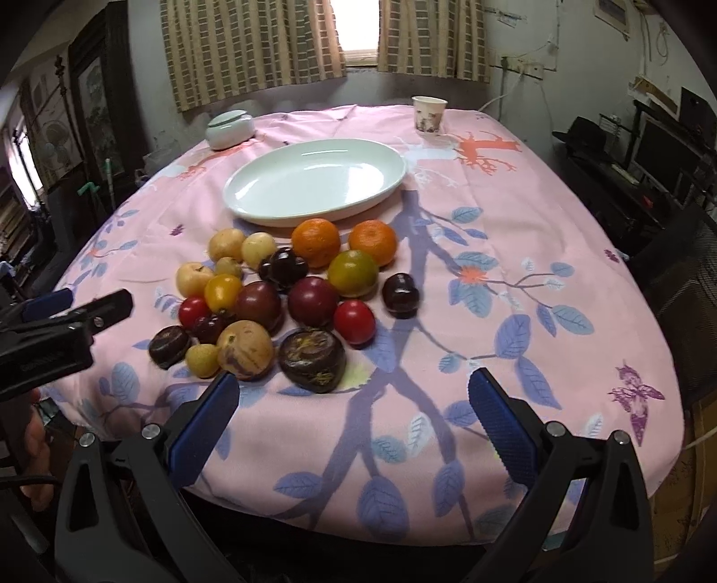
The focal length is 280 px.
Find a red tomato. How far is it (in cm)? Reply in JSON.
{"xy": [354, 320], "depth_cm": 19.0}
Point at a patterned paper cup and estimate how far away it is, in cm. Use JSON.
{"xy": [429, 110], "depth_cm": 46.1}
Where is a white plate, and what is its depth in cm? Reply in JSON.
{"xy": [327, 179], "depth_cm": 37.8}
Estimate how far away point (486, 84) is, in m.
0.87
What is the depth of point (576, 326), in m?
0.18
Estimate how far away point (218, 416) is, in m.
0.09
